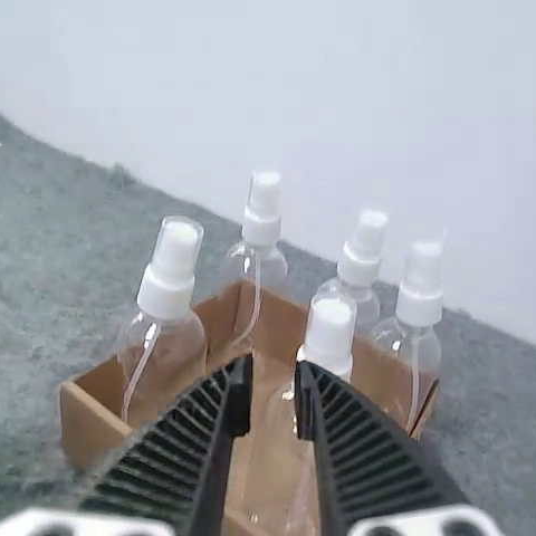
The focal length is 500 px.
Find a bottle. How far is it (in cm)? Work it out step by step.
Position in the image: (160, 348)
Endpoints: (127, 321), (200, 321)
Size in pixels = 200 - 127 = 73 px
Actual size: about 3.4 cm
Depth = focal length * actual size / size in pixels = 500 * 3.4 / 73 = 23.3 cm
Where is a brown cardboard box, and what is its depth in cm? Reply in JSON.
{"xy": [93, 427], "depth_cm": 24.7}
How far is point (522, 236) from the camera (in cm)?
45.6
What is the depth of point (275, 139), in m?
0.512
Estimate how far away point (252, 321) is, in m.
0.355
